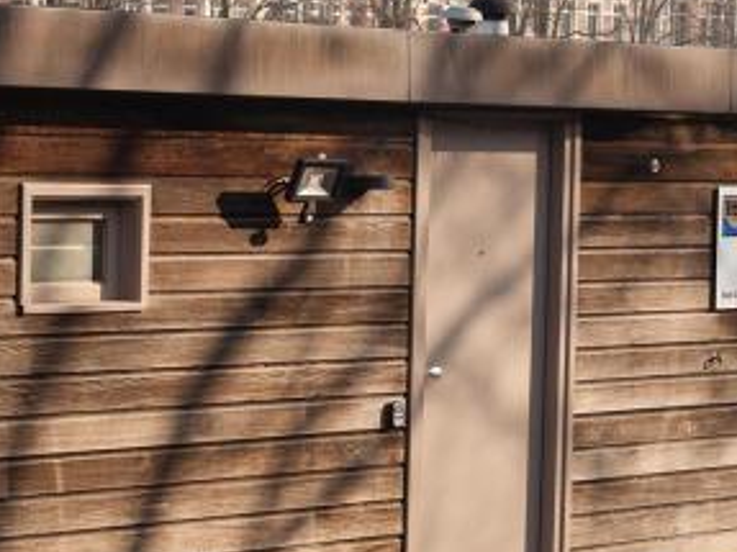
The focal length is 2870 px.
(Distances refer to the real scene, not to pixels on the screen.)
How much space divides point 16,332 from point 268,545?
126 centimetres

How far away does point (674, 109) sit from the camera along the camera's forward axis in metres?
10.2

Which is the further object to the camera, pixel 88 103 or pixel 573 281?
pixel 573 281

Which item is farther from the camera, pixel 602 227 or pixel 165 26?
pixel 602 227

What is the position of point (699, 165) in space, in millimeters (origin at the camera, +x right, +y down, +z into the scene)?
(1228, -409, 10585)

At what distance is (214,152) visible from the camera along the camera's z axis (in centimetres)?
899

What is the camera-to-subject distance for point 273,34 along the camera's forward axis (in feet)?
29.2

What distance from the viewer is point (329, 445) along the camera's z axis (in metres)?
9.43

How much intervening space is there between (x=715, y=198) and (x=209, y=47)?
267 centimetres

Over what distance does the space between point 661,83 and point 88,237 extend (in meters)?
2.43

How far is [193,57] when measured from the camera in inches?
340

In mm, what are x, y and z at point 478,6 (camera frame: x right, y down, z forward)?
(429, -1048, 11113)

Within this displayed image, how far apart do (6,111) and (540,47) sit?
212 cm

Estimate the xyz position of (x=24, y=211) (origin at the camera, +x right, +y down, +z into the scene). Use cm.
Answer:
(-101, -19, 844)

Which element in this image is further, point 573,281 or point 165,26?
point 573,281

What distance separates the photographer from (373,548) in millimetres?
9643

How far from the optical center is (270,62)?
891 centimetres

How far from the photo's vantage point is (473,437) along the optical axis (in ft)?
32.8

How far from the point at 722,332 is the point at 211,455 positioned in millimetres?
2483

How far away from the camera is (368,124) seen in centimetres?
949

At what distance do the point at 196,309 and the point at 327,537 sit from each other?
3.25ft
